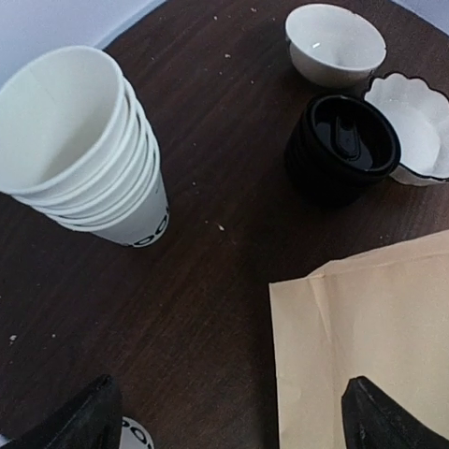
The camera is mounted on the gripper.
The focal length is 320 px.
**Question:** If this photo were flipped left to right, which half would the part of the scalloped bowl near x=418, y=136 appear in, right or left?
**Answer:** left

**Question:** Imagine arms parked at each side of the frame. Which arm, left or right, would need to stretch more to reach the white bowl near x=334, y=42?
**Answer:** left

